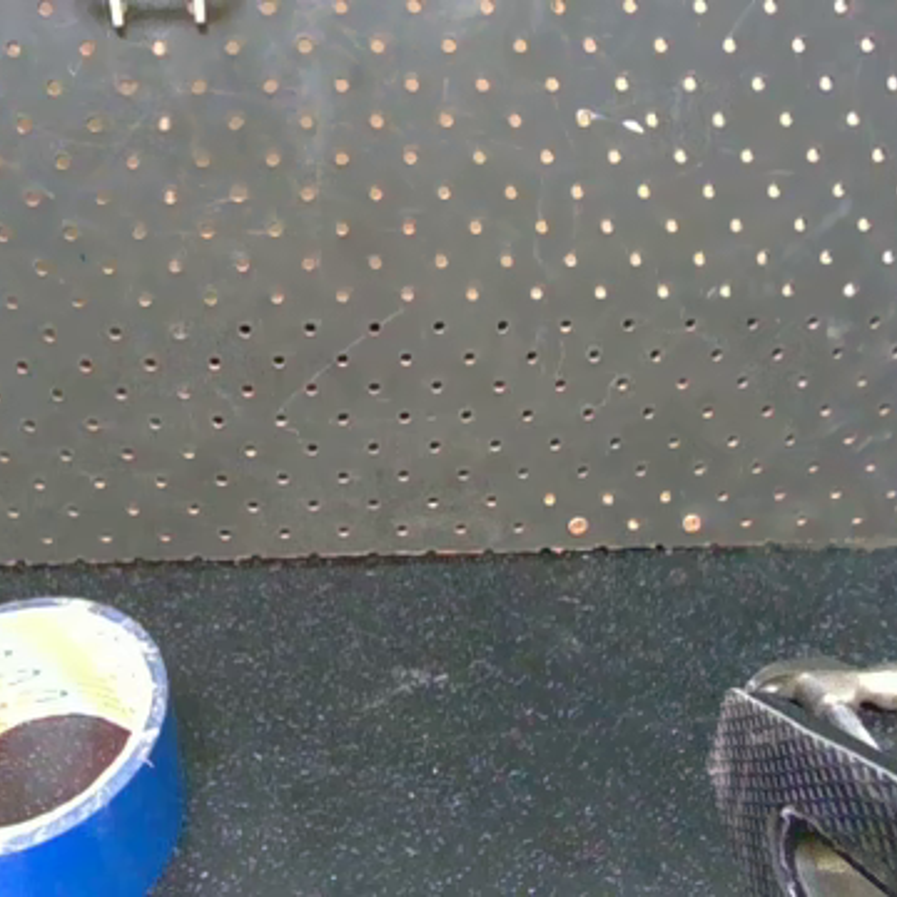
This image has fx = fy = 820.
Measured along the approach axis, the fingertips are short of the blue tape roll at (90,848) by 6 centimeters.
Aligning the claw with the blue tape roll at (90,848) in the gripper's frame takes 6 centimeters left and 11 centimeters down.
